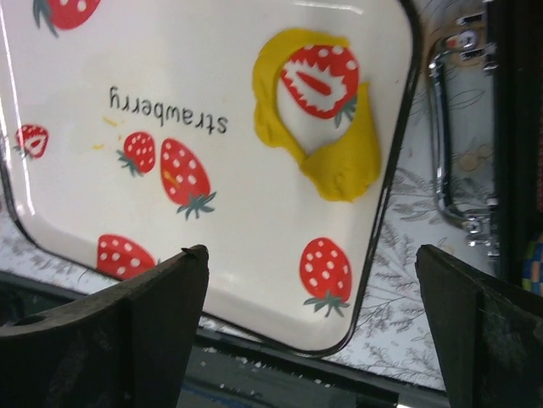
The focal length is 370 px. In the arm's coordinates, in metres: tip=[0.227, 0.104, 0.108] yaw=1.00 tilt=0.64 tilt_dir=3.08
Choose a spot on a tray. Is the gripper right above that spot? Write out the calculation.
Tray: pixel (166, 102)
Going straight down, the gripper lands at: (365, 190)
Gap right in the image ≈ -0.153 m
Gap up in the image ≈ 0.054 m
Image right, in the arm's axes = (cos(yaw), sin(yaw)) = (cos(1.00), sin(1.00)) = (0.540, 0.841)
Image up, in the arm's axes = (-sin(yaw), cos(yaw)) = (-0.841, 0.540)
Move = gap right × image right + gap up × image up = -0.153 × (0.540, 0.841) + 0.054 × (-0.841, 0.540) = (-0.128, -0.100) m
Target = tip + move = (0.227, 0.104) + (-0.128, -0.100) = (0.099, 0.004) m
Length of the move = √((-0.128)² + (-0.100)²) = 0.162 m
Lined up (within 0.02 m)? 0.162 ≥ 0.02, so no
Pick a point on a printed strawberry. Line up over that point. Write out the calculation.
Printed strawberry: pixel (324, 259)
Going straight down, the gripper lands at: (365, 190)
Gap right in the image ≈ -0.030 m
Gap up in the image ≈ -0.056 m
Image right, in the arm's axes = (cos(yaw), sin(yaw)) = (cos(1.00), sin(1.00)) = (0.540, 0.841)
Image up, in the arm's axes = (-sin(yaw), cos(yaw)) = (-0.841, 0.540)
Move = gap right × image right + gap up × image up = -0.030 × (0.540, 0.841) + (-0.056) × (-0.841, 0.540) = (0.031, -0.055) m
Target = tip + move = (0.227, 0.104) + (0.031, -0.055) = (0.258, 0.049) m
Length of the move = √(0.031² + (-0.055)²) = 0.063 m
Lined up to begin with (within 0.02 m)? 0.063 ≥ 0.02, so no
